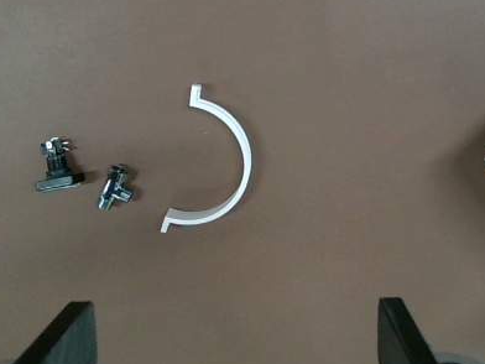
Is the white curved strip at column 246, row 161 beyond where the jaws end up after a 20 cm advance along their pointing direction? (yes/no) yes
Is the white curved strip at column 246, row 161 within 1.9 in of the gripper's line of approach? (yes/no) yes
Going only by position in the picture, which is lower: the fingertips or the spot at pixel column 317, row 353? the spot at pixel column 317, row 353
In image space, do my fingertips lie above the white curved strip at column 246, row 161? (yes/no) no
